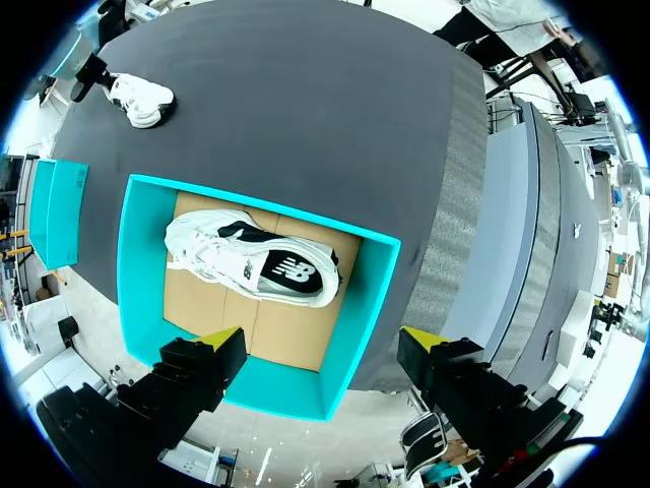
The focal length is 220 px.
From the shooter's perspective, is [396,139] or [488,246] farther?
[488,246]

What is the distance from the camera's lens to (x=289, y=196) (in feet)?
1.15

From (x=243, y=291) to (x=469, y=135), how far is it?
21.86 inches

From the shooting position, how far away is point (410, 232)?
37.5 cm

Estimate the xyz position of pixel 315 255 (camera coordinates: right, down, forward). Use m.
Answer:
(-0.010, 0.008, 0.271)

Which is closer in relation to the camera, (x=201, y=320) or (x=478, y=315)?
(x=201, y=320)

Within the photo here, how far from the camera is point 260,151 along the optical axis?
0.34m

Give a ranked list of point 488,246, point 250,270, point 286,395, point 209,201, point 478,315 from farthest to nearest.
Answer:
point 478,315
point 488,246
point 209,201
point 286,395
point 250,270

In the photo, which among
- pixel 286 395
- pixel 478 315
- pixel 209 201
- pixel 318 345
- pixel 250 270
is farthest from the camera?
pixel 478 315

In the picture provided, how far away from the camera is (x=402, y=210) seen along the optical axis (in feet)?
1.21

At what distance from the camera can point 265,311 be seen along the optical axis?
1.206 ft

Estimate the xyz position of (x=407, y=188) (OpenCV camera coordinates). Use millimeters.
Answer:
(156, -112, 365)

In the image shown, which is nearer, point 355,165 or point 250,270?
point 250,270

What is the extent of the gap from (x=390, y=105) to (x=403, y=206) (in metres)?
0.21

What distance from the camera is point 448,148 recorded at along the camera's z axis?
362mm

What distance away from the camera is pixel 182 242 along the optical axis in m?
0.28

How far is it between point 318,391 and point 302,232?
29.0 cm

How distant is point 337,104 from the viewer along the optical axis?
0.34 metres

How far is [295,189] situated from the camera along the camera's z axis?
350 millimetres

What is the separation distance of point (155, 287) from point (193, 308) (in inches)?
3.51

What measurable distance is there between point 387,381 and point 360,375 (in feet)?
0.27

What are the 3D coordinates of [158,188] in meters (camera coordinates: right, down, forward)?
(-0.271, -0.100, 0.267)
